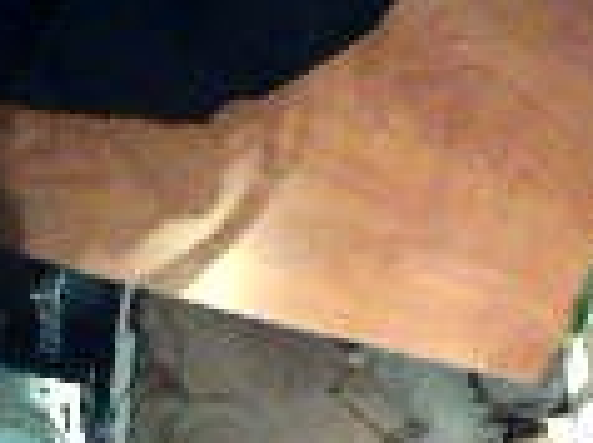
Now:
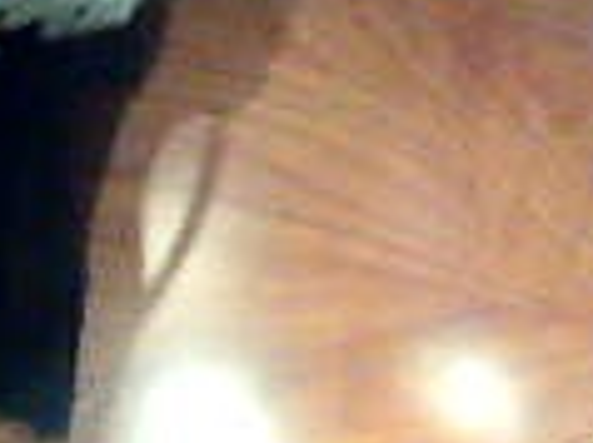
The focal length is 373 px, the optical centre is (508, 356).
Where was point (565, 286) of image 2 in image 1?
[498, 243]
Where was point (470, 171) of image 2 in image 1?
[450, 180]
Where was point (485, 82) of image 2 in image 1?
[459, 146]
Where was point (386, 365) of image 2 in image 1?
[406, 251]
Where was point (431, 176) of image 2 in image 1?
[434, 179]
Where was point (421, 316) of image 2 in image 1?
[423, 234]
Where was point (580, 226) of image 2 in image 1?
[506, 214]
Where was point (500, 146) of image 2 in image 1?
[464, 172]
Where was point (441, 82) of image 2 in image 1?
[441, 145]
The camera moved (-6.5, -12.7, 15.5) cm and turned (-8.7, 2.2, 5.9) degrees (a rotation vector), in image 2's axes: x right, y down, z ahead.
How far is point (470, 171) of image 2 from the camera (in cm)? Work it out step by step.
Match in image 1: (450, 180)
Lens distortion: too large to triangulate
Depth ≈ 11.7 cm
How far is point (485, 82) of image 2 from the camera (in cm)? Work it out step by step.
Match in image 1: (459, 146)
Lens distortion: too large to triangulate
Depth ≈ 10.4 cm
